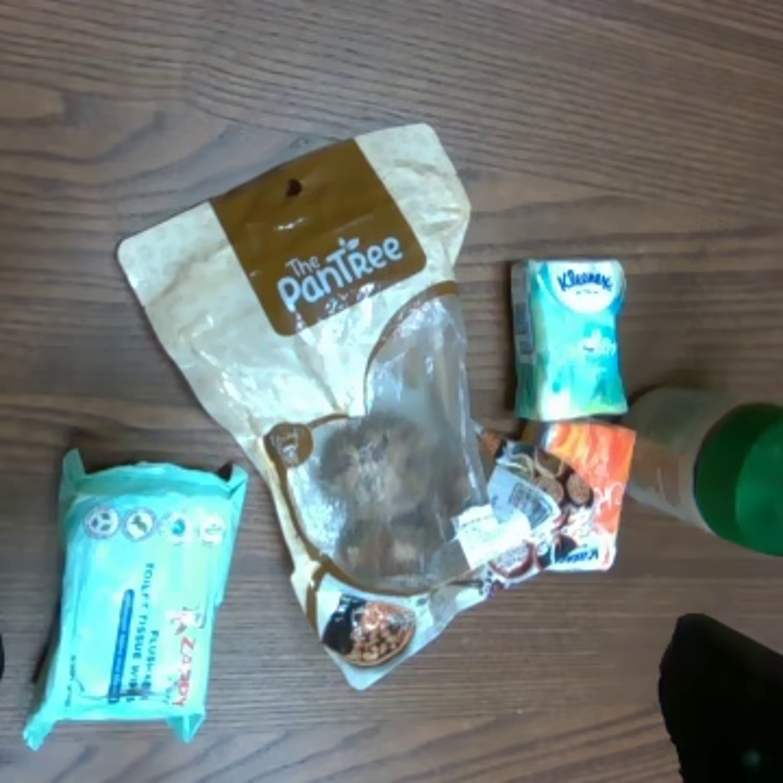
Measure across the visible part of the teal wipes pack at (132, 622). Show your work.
True size ≈ 10.8 cm
Opposite edges: (119, 718), (156, 464)
Size in pixels = sqrt((156 - 119)^2 + (718 - 464)^2) = 257 px
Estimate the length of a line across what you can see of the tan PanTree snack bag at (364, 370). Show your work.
True size ≈ 21.0 cm
Opposite edges: (266, 173), (479, 599)
Size in pixels = sqrt((479 - 266)^2 + (599 - 173)^2) = 476 px
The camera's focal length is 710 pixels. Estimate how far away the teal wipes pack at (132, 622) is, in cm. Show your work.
Depth = focal length * true size / size in pixels = 710 * 10.8 / 257 = 29.8 cm
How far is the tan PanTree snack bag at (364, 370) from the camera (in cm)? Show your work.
Depth = focal length * true size / size in pixels = 710 * 21.0 / 476 = 31.3 cm
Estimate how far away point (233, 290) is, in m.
0.29
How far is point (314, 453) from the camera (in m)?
0.32
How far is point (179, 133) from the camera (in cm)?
29.5
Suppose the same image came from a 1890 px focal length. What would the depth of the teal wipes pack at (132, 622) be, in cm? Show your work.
Depth = focal length * true size / size in pixels = 1890 * 10.8 / 257 = 79.4 cm
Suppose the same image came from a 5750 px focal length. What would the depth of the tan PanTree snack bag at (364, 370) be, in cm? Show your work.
Depth = focal length * true size / size in pixels = 5750 * 21.0 / 476 = 253.7 cm
